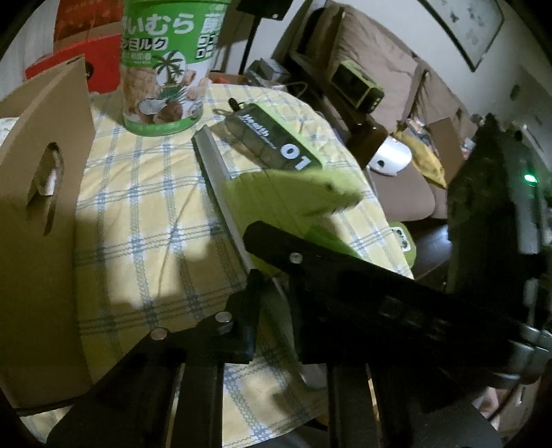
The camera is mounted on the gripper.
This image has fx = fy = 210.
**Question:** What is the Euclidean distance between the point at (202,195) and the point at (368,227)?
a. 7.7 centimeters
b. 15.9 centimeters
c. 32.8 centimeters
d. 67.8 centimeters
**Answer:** b

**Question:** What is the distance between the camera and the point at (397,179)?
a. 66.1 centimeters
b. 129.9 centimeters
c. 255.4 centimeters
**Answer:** a

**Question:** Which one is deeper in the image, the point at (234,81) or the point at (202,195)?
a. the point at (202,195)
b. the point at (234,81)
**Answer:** b

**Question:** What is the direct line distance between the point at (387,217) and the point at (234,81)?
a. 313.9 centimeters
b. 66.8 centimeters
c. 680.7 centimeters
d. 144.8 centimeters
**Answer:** b

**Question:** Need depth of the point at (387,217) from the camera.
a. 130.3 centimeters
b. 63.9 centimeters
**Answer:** b

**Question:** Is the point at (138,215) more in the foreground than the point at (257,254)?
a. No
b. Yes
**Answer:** a

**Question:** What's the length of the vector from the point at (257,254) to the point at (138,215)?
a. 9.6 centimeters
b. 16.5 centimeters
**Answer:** a

